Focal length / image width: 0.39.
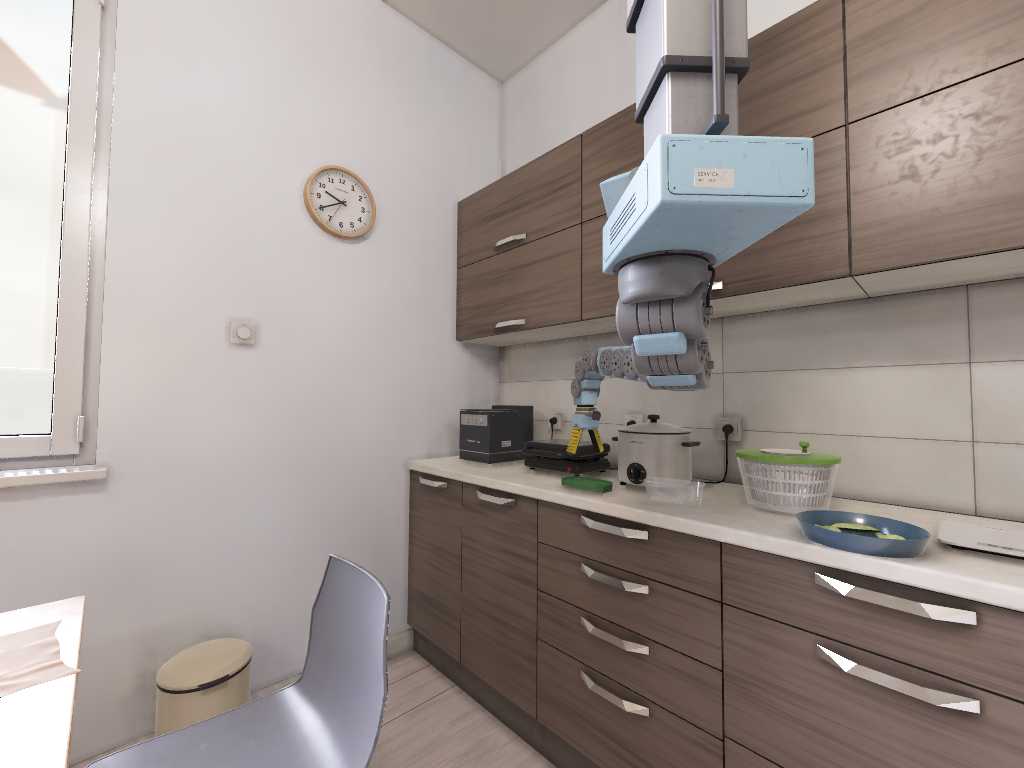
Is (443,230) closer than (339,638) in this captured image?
No

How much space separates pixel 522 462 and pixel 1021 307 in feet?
5.440

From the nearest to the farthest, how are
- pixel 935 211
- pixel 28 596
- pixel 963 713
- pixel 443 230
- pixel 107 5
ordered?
pixel 963 713 → pixel 935 211 → pixel 28 596 → pixel 107 5 → pixel 443 230

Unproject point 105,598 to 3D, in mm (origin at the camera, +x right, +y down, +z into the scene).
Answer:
(-1270, 670, 1334)

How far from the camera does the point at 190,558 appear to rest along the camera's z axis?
1.483m

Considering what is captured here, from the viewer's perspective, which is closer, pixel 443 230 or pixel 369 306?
pixel 369 306

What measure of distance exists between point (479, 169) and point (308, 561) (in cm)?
216.2

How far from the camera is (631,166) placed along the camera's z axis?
60.45 inches

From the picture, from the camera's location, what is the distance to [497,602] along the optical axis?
158.5cm

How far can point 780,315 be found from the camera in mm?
1452

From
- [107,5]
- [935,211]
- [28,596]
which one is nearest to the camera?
[935,211]

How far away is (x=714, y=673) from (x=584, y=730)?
0.513 m

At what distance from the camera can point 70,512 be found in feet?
4.222

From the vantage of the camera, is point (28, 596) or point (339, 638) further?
point (28, 596)

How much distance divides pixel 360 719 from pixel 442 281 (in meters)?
1.833

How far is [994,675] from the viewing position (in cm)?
70.4

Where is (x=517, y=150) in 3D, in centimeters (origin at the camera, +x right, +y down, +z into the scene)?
(3.2, -133.9, 245.0)

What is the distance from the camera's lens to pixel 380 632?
0.855 metres

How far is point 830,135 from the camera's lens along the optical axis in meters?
1.109

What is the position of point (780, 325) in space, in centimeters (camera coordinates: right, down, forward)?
(91.2, -19.9, 145.1)

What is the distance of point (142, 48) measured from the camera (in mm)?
1429

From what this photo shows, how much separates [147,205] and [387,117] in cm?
110.7

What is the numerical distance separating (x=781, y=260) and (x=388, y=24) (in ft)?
6.962
